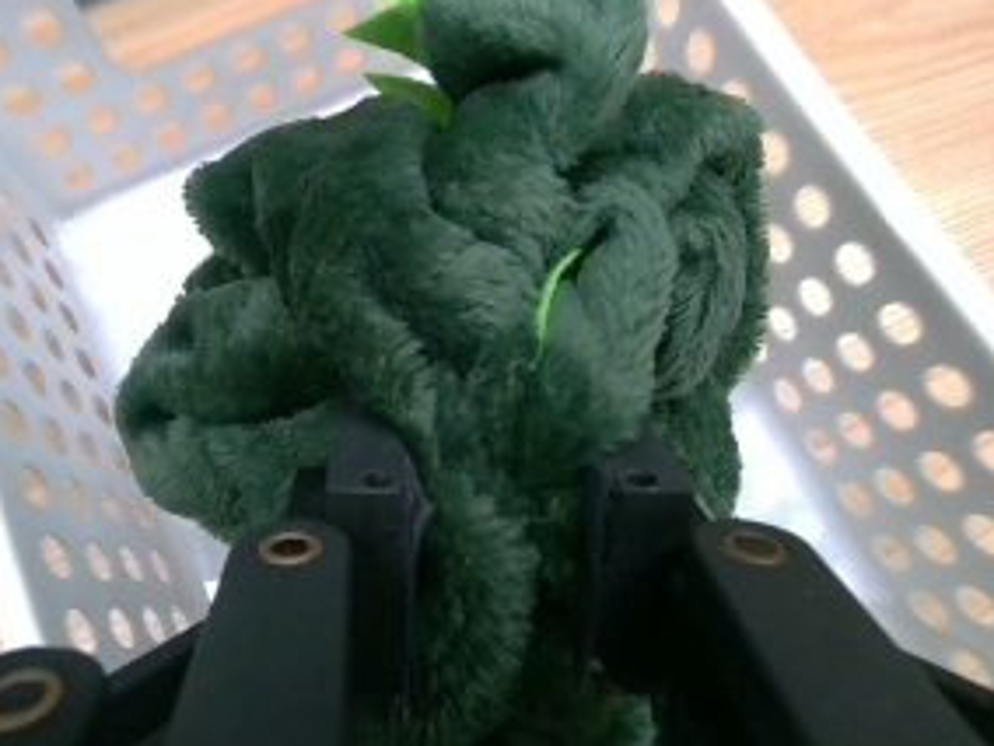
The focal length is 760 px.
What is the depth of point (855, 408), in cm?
16.3
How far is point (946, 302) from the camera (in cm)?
13.1
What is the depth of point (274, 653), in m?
0.058
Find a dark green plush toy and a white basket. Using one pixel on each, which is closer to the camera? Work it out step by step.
Dark green plush toy: at (484, 267), depth ~ 7.3 cm
White basket: at (932, 460), depth ~ 14.9 cm
Compare the depths: 7.3 < 14.9
Closer to the camera: dark green plush toy
